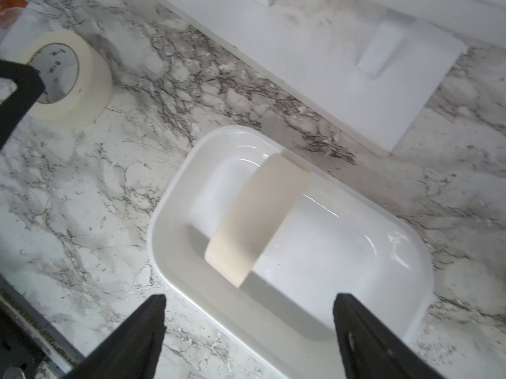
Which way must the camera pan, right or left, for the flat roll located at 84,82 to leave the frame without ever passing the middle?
right
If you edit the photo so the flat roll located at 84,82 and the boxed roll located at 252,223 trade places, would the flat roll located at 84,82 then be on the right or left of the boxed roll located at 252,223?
right
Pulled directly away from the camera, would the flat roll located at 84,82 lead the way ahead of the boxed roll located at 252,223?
yes
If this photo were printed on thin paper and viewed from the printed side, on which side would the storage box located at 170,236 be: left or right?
left
